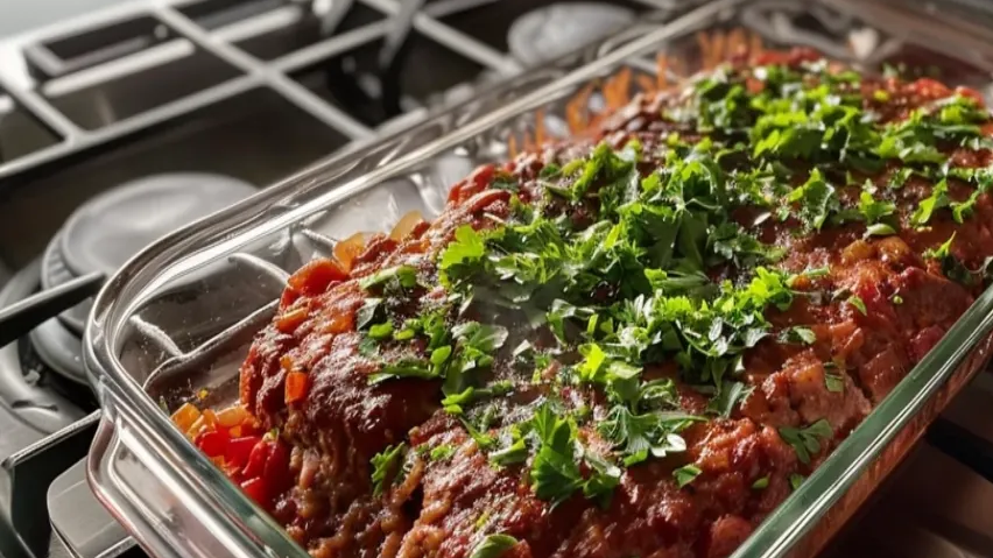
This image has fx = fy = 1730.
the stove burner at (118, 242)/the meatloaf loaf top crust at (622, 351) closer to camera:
meatloaf loaf top crust
